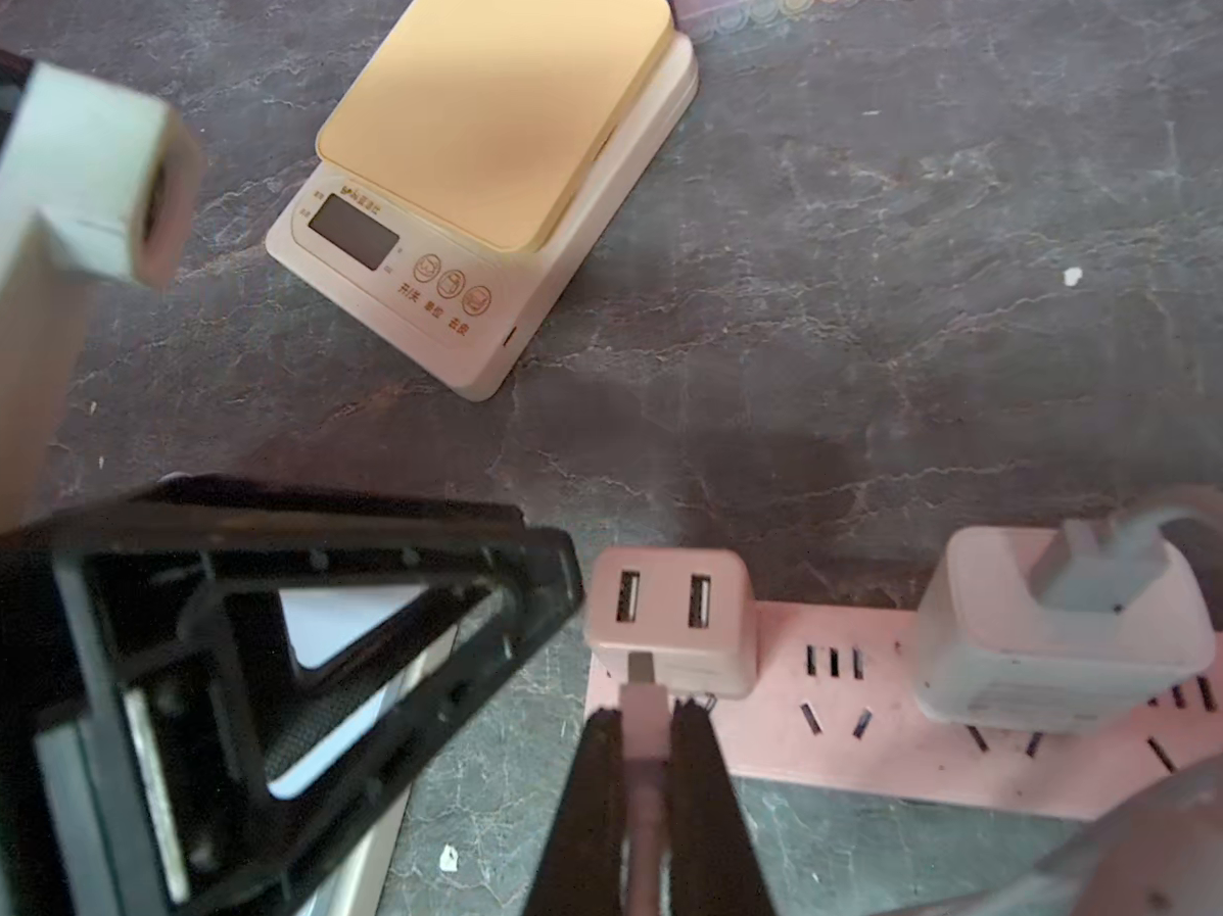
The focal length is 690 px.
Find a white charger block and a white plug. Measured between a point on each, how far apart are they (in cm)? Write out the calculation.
White charger block: at (1032, 667), depth ≈ 14.1 cm
White plug: at (671, 603), depth ≈ 17.0 cm
Gap in the image plane ≈ 7.2 cm
Depth gap = 17.0 − 14.1 = 2.9 cm
Straight-line distance = √(gap in the image plane² + depth gap²) = √(7.2² + 2.9²) = 7.8 cm
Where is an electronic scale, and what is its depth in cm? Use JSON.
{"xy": [508, 113], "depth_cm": 28.7}
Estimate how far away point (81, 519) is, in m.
0.103
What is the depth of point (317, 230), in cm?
31.1
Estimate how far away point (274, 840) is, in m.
0.103
